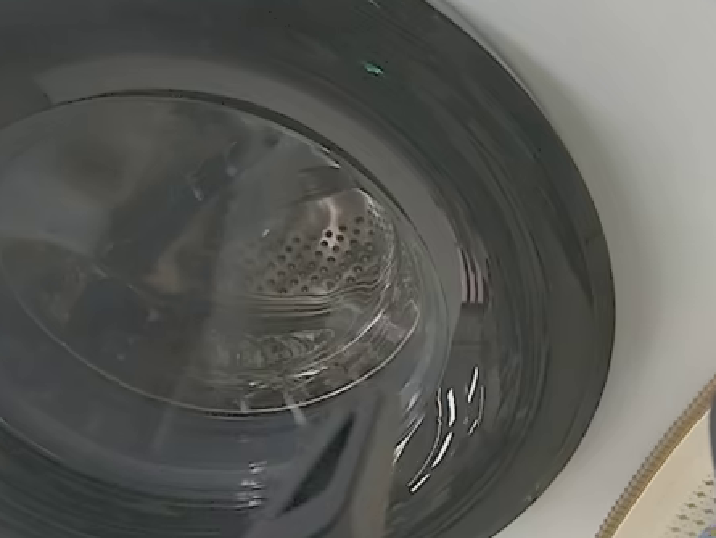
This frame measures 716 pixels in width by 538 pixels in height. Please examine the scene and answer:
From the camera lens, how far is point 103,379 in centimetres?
55.8

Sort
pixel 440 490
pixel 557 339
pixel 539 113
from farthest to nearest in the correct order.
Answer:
pixel 440 490 → pixel 557 339 → pixel 539 113

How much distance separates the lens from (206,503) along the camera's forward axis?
1.866ft

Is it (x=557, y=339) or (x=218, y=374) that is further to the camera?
(x=218, y=374)

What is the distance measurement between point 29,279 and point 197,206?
0.105 m

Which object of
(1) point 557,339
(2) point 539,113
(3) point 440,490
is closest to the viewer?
(2) point 539,113

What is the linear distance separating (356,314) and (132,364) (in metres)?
0.148

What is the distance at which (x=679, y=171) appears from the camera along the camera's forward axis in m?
0.429

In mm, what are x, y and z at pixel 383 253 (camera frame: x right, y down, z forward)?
(18, -9, 509)

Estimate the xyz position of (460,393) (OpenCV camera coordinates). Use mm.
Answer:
(64, 78, 490)

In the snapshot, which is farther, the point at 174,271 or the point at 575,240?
the point at 174,271

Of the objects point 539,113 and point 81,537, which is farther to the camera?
point 81,537

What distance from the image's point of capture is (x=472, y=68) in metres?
0.364

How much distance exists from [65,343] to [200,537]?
0.156m

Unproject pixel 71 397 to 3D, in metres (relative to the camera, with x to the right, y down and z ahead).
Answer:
(-0.178, 0.082, 0.553)

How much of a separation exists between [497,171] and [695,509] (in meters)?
0.319

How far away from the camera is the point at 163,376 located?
56.6 cm

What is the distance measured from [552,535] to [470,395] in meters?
0.179

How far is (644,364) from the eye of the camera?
1.649 ft

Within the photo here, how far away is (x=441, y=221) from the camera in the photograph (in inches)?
16.95

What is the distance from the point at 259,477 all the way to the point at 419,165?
0.263 meters

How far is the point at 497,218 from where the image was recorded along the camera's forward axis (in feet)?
1.353

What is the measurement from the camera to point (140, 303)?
53.9 centimetres
